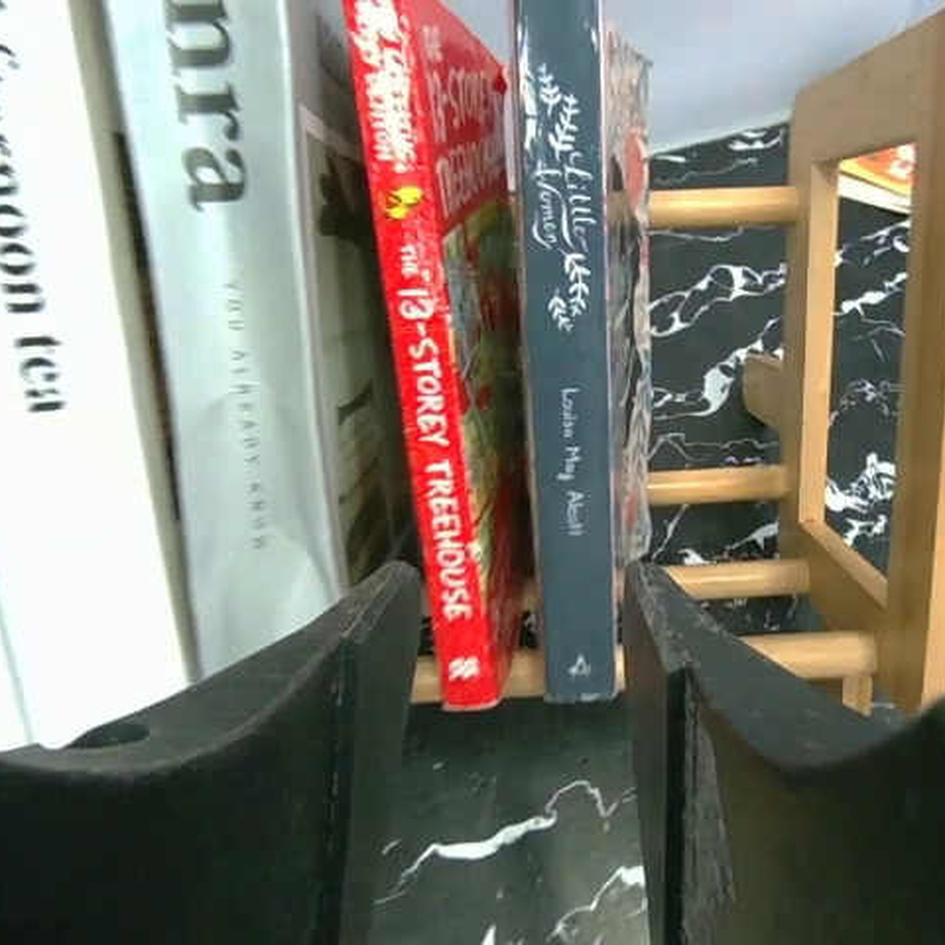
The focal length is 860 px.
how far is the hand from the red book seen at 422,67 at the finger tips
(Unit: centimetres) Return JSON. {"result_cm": 13.3}
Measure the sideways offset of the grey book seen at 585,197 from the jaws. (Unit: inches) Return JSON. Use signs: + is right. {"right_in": 0.6}
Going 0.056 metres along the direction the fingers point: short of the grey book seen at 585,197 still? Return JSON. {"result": true}
